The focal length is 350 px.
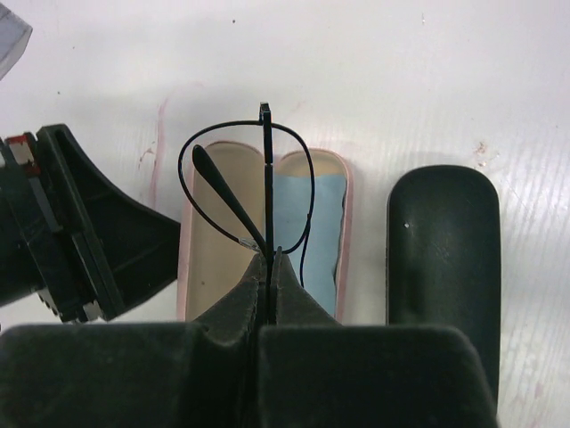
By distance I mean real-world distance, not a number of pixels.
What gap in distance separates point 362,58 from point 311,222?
11.7 cm

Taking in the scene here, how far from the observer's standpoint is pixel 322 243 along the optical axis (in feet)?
0.777

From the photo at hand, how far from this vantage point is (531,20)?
206 mm

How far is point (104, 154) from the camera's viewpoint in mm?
304

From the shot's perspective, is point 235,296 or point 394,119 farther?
point 394,119

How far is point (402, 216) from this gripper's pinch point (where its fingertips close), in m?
0.089

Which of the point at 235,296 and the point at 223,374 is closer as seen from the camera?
the point at 223,374

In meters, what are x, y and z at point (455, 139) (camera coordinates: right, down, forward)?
(0.107, -0.048, 0.220)

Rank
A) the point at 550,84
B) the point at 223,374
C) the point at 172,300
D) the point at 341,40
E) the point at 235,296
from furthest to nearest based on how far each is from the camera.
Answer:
the point at 172,300 → the point at 341,40 → the point at 550,84 → the point at 235,296 → the point at 223,374

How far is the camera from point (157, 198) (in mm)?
289

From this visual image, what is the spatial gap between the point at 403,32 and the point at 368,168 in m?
0.091

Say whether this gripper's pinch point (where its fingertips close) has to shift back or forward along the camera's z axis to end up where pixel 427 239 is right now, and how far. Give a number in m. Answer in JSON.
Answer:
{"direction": "forward", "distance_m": 0.044}

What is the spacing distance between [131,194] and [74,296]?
147mm

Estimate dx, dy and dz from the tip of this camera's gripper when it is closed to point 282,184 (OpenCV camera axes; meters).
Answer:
(0.003, -0.041, 0.092)

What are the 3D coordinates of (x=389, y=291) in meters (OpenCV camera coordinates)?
(0.060, 0.044, 0.205)

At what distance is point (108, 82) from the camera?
11.86 inches

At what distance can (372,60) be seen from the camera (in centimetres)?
23.4

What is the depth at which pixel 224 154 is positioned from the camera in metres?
0.220

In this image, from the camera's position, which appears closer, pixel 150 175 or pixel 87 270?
pixel 87 270

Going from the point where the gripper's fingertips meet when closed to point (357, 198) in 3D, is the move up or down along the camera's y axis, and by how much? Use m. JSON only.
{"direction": "up", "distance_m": 0.032}

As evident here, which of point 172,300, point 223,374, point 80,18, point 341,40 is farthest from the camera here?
point 80,18

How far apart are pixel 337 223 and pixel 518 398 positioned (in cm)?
15.5

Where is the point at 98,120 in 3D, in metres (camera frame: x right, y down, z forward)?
(-0.167, -0.084, 0.305)

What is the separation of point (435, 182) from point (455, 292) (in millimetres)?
62

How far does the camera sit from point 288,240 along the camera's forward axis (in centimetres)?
24.0

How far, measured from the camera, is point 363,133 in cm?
23.7

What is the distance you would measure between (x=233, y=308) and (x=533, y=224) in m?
0.202
